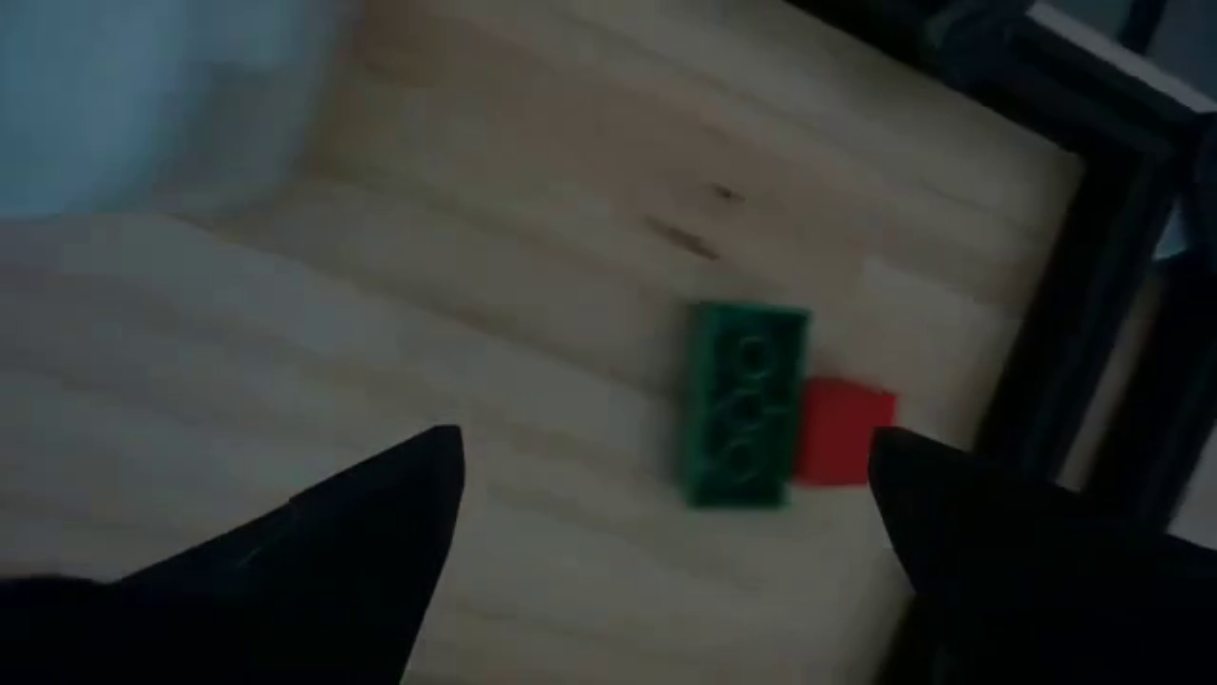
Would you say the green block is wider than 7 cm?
No.

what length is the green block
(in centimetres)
6.5 cm.

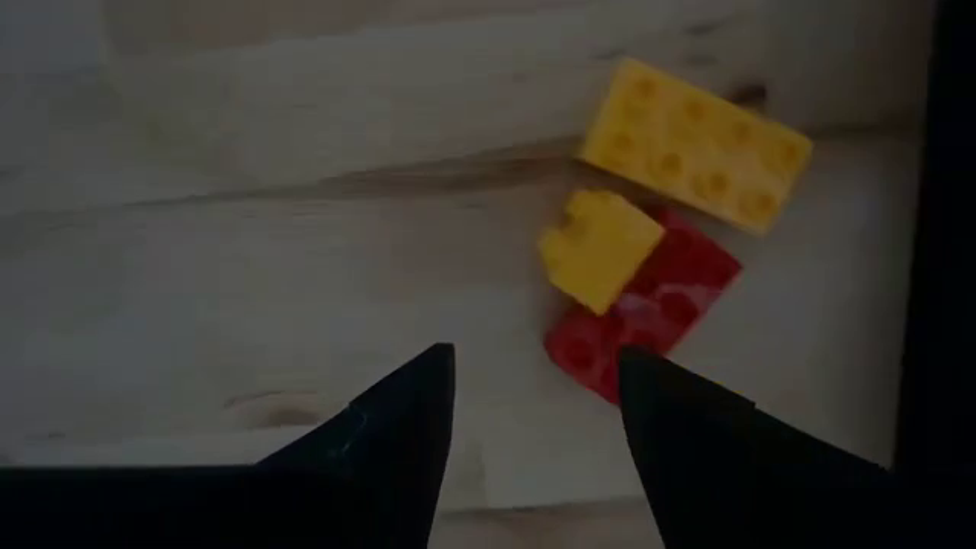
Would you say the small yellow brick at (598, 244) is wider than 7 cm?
No.

